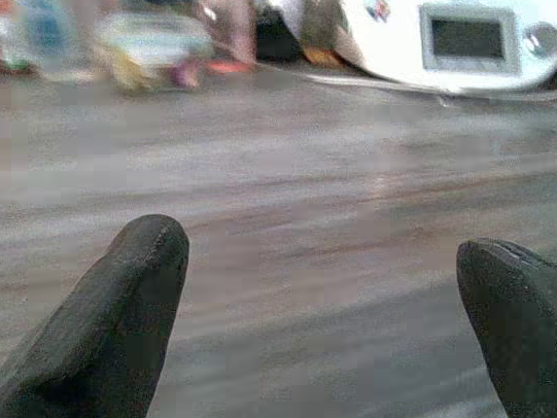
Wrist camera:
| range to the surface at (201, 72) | 45.3 centimetres |
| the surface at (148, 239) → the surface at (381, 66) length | 47.0 centimetres |
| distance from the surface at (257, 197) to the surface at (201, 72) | 25.2 centimetres |
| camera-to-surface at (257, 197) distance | 25.5 centimetres |
